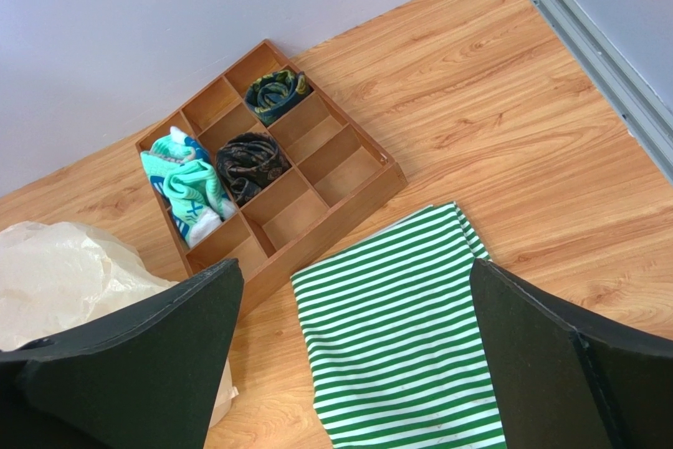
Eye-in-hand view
The lateral correction needed for the plastic bag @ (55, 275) is to the left.
The plastic bag has a depth from the camera of 388 millimetres.
